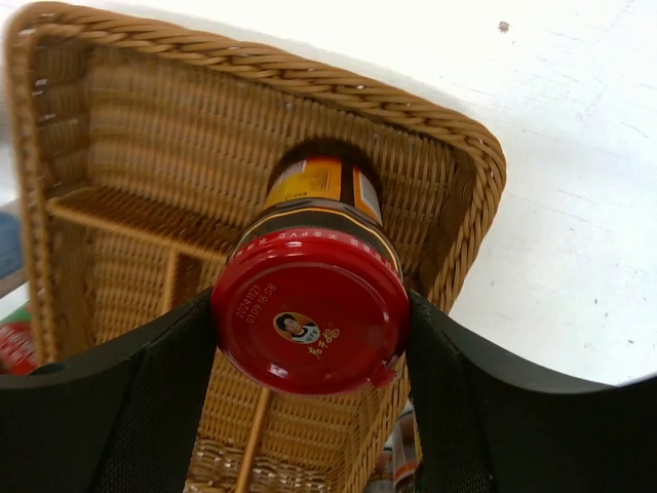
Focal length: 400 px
**Which sits in front relative to the camera, the spot at (347, 339) or the spot at (318, 139)?**
The spot at (347, 339)

**Answer this for the image: the spot at (633, 161) closer to the camera than the spot at (285, 339)?**
No

**Need to know the nearer one: the spot at (311, 64) or the spot at (369, 125).**
The spot at (311, 64)

